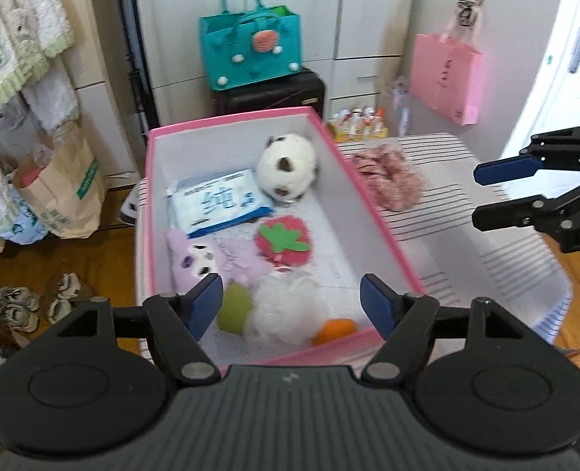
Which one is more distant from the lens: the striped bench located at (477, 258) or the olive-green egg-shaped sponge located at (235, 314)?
striped bench

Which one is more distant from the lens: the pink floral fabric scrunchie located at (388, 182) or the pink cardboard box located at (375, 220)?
pink floral fabric scrunchie

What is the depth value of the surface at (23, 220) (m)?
0.827

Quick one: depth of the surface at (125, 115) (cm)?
109.8

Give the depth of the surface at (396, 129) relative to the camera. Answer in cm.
128.2

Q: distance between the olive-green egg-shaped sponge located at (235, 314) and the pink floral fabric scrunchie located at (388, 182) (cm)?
26.0

